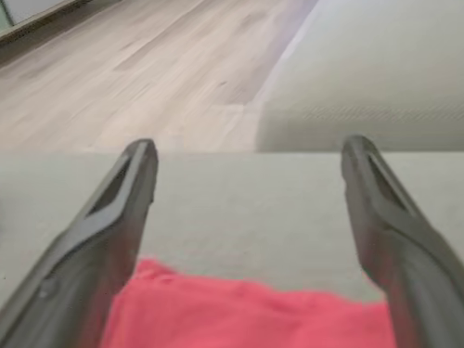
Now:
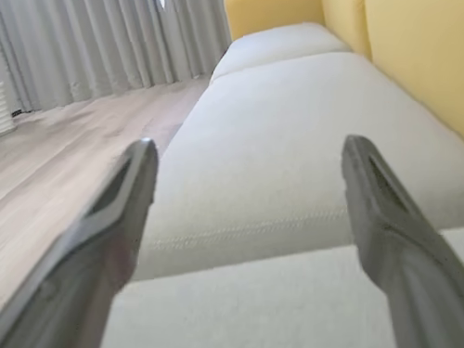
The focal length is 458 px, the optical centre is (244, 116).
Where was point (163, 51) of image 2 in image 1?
out of view
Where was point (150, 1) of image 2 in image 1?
out of view
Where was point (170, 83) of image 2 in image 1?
out of view
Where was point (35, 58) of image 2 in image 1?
out of view
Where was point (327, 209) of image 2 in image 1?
out of view
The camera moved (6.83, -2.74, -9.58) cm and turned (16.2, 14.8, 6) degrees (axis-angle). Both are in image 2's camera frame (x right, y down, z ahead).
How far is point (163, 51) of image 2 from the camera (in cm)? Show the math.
Same point in image 1: out of view, so can't triangulate
Estimated depth ≈ 373.8 cm
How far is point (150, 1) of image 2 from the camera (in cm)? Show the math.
Same point in image 1: out of view, so can't triangulate
Estimated depth ≈ 363.9 cm
